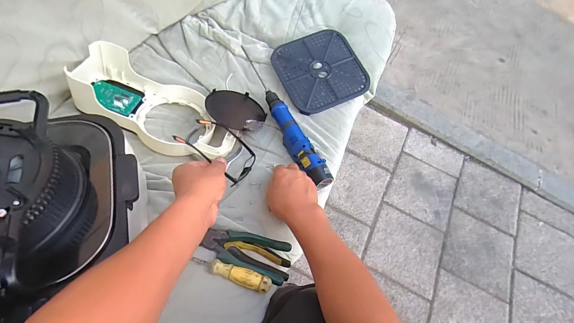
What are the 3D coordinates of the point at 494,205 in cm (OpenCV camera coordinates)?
(77.1, 16.2, 105.6)

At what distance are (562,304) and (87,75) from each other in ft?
4.99

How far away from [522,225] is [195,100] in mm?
1205

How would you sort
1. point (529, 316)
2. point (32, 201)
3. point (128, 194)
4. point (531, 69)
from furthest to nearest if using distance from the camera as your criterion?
point (531, 69)
point (529, 316)
point (128, 194)
point (32, 201)

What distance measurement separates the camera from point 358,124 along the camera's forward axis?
116.9 centimetres

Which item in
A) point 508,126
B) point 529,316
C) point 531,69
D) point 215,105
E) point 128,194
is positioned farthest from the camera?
point 531,69

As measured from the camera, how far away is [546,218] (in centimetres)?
105.8

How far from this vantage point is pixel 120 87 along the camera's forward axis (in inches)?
24.91

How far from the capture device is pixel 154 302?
11.16 inches

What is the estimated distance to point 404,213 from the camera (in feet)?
3.37

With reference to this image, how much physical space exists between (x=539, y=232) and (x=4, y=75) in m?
1.54

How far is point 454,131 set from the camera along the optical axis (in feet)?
3.73

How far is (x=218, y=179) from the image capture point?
1.368 ft

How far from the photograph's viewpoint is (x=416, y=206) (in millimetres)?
1043

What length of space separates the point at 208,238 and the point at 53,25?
48.8cm

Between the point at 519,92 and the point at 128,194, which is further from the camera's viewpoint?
the point at 519,92

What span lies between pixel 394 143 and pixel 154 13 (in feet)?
3.04

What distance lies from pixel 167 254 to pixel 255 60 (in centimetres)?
57.3

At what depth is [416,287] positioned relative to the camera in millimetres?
906

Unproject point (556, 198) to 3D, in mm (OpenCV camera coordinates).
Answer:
(1037, 141, 1095)

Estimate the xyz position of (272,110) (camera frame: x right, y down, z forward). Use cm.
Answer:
(-3.4, -12.0, 66.5)

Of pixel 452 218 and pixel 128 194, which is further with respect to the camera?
pixel 452 218

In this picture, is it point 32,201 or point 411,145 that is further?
point 411,145
